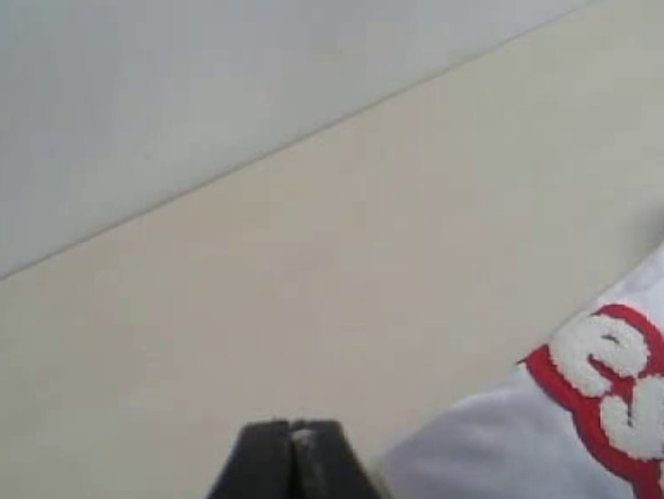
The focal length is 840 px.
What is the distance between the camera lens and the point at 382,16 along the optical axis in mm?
560

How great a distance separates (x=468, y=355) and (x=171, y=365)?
0.560 feet

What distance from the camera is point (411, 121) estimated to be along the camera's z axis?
604 mm

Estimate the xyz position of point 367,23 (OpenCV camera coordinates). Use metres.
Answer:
(0.023, -0.147, 0.557)

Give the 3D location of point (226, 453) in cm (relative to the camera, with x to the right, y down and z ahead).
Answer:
(-5.7, 11.0, 45.2)

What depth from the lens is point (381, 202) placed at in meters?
0.559

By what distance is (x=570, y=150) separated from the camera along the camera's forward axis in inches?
22.90

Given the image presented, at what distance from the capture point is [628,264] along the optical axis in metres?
0.522

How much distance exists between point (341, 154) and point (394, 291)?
0.121 metres

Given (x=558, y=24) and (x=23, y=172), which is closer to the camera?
(x=23, y=172)

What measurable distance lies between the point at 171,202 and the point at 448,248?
18.5 cm

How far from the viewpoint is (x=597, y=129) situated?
59.2 cm

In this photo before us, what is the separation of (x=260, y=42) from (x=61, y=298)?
20.0cm

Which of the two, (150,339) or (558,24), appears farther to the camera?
(558,24)

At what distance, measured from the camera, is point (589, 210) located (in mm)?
549

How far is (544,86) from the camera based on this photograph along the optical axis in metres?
0.621

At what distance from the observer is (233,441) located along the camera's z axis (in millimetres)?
456

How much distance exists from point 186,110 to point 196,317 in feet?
0.419

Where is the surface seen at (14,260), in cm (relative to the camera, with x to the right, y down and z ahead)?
(-20.0, 0.7, 52.4)

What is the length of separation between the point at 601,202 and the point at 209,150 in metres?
0.254

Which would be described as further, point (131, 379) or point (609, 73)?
point (609, 73)
